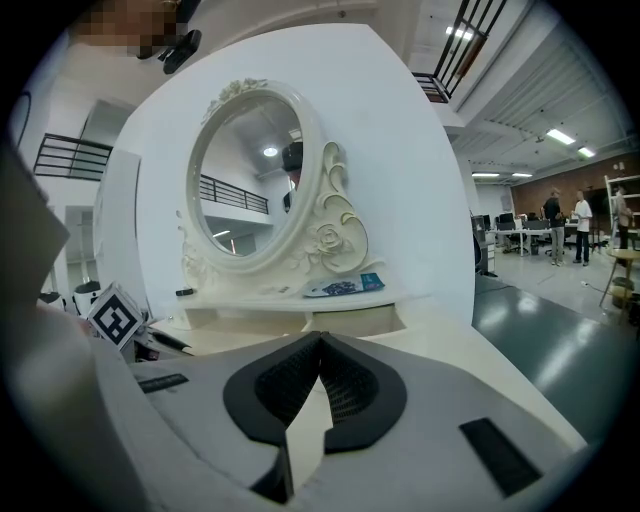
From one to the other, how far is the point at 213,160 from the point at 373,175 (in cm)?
57.4

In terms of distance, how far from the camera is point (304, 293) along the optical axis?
0.890ft

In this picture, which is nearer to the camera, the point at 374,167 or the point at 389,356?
the point at 389,356

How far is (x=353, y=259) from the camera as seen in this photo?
1.090 ft

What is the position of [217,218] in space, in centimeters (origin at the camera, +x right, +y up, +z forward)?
(-35.9, 13.0, 46.3)

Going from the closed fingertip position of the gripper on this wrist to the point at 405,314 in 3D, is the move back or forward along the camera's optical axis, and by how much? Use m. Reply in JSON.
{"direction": "forward", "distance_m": 0.090}

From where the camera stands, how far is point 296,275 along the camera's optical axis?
0.369 m

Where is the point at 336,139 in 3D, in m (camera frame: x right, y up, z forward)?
(0.046, 0.323, 0.358)

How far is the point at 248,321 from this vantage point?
39.2 centimetres

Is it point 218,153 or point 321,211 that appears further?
point 218,153

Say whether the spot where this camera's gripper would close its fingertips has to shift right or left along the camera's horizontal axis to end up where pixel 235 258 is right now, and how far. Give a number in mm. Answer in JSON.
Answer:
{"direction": "left", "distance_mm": 236}

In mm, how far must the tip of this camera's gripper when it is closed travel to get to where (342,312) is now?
148

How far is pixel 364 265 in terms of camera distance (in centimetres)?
32.7

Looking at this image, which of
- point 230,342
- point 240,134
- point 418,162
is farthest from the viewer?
point 240,134

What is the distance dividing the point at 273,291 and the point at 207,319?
0.992 feet

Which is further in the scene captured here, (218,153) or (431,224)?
(218,153)

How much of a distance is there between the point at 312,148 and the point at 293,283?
0.327 metres

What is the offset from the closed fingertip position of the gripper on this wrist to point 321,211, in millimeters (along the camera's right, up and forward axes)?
(10, 153, 229)

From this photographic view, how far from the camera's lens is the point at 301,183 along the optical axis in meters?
0.330

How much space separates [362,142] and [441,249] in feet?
1.169

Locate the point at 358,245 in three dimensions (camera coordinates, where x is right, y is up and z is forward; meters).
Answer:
(0.085, 0.022, 0.326)

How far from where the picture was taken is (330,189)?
32.6 centimetres

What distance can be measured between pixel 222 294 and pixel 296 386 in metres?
0.452

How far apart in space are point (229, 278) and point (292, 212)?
0.922 ft

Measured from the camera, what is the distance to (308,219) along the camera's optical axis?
342 mm

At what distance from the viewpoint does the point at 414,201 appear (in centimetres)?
33.9

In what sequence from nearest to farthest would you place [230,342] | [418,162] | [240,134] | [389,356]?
[389,356] < [230,342] < [418,162] < [240,134]
